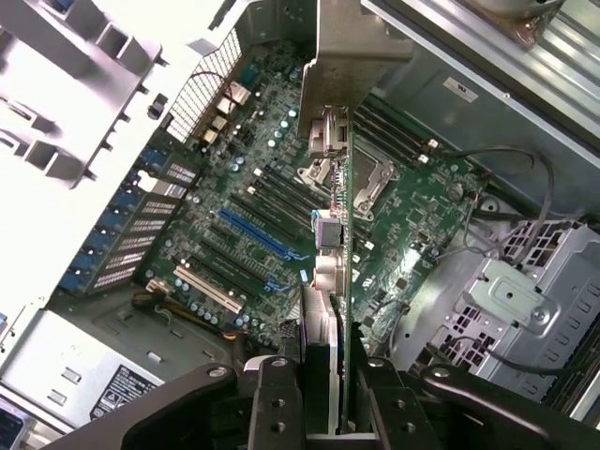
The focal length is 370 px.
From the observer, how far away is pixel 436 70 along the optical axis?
309 mm

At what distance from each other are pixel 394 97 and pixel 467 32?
0.15 m

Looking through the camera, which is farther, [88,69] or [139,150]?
[88,69]

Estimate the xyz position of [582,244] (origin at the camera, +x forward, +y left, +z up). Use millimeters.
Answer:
(357, -277, -14)

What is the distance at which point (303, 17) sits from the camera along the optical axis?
1.181 feet

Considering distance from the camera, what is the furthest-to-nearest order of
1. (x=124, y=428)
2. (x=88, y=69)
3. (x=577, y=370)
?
(x=88, y=69) > (x=577, y=370) > (x=124, y=428)

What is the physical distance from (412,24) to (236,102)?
19.0 centimetres

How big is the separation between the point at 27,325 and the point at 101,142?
23.9 centimetres

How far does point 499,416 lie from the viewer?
0.09 m

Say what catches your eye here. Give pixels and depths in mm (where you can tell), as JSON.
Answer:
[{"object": "motherboard", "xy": [421, 217], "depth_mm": 429}, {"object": "gpu", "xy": [344, 234]}]

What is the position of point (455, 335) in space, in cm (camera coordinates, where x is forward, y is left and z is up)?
(42.6, -18.1, -12.2)

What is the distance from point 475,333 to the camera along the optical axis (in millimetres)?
394

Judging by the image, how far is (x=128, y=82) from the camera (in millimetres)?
432

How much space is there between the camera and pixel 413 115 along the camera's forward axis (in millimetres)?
416

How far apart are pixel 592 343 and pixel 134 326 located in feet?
1.43

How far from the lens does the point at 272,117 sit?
0.42 metres

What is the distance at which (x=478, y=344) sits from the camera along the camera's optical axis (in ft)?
1.23

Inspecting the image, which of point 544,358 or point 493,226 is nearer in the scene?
point 544,358
